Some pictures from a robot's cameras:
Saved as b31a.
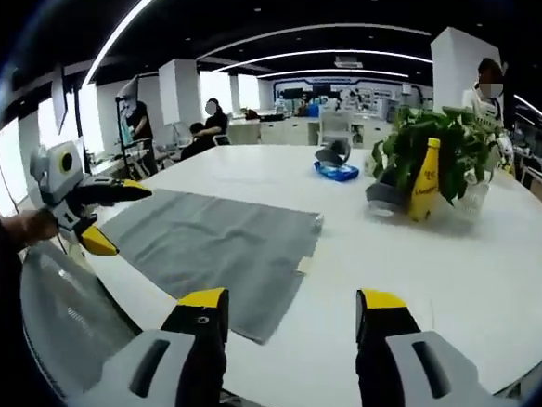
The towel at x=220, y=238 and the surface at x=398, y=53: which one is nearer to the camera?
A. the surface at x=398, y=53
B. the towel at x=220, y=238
B. the towel at x=220, y=238
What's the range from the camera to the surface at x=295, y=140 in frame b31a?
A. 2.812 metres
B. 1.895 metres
A. 2.812 metres
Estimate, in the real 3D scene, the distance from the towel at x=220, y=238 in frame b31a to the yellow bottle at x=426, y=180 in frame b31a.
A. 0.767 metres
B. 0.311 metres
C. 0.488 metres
C. 0.488 metres
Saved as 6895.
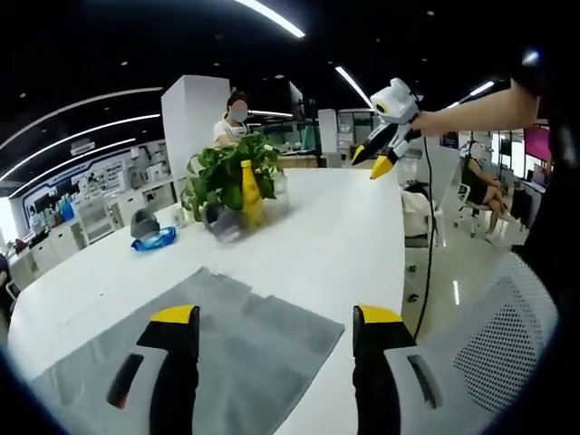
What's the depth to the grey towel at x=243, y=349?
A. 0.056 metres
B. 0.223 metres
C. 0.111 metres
B. 0.223 metres
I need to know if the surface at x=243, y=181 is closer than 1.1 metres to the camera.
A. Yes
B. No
A. Yes
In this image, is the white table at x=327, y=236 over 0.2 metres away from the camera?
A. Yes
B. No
A. Yes
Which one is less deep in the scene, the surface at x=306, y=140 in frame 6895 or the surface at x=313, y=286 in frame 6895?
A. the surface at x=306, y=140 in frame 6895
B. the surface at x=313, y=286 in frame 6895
B. the surface at x=313, y=286 in frame 6895
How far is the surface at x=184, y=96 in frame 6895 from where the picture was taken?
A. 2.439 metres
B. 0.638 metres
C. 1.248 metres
A. 2.439 metres
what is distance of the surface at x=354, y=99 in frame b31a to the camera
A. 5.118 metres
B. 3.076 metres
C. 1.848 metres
A. 5.118 metres
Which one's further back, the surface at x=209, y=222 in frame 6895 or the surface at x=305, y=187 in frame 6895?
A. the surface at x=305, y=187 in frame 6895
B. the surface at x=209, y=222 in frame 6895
A. the surface at x=305, y=187 in frame 6895
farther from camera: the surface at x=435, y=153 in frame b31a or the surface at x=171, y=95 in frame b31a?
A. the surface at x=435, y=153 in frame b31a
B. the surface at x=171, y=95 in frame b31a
B. the surface at x=171, y=95 in frame b31a
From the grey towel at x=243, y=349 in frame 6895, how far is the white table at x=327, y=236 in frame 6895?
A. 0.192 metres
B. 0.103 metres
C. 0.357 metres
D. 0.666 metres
C. 0.357 metres
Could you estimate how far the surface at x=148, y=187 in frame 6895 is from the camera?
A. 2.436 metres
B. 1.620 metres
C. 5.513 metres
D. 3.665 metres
A. 2.436 metres
